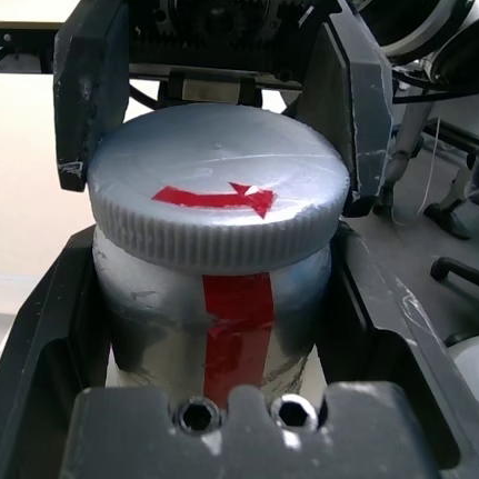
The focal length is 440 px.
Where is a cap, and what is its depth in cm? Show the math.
Position in the image: (203, 189)
Edge pixels: (89, 189), (347, 189)
Span in the image = 347 - 89 = 258 px
Actual span: about 5.4 cm
Depth = focal length * actual span / span in the image = 440 * 5.4 / 258 = 9.2 cm
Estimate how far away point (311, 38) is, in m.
0.135
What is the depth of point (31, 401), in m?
0.078
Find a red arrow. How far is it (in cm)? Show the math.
Position in the image: (256, 198)
Edge pixels: (164, 188), (272, 203)
Span in the image = sqrt((272 - 164)^2 + (203 - 188)^2) = 109 px
Actual span: about 2.2 cm
Depth = focal length * actual span / span in the image = 440 * 2.2 / 109 = 8.9 cm
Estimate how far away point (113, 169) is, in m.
0.096
